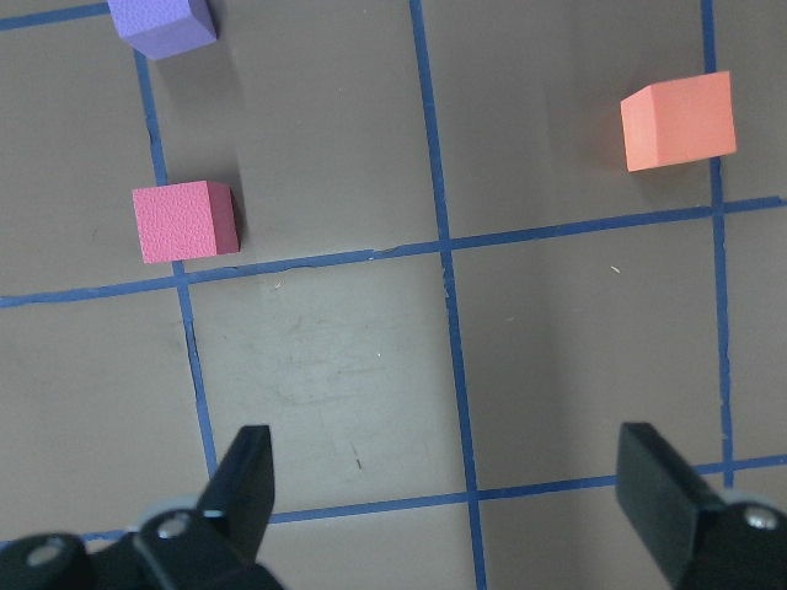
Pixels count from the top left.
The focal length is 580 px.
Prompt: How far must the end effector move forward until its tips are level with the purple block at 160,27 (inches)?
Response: Approx. 12.3 in.

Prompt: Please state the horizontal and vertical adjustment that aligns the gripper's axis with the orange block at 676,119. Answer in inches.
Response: 7.4 in right / 4.3 in up.

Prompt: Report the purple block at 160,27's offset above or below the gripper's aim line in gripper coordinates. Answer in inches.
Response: 7.0 in up.

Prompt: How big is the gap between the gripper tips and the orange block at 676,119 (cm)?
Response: Approx. 38.0 cm.

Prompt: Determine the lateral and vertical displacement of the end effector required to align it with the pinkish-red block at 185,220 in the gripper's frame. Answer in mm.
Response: 192 mm left / 33 mm up.

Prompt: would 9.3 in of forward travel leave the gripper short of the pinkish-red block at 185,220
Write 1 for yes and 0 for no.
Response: 1

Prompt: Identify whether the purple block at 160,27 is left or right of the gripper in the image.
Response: Left.

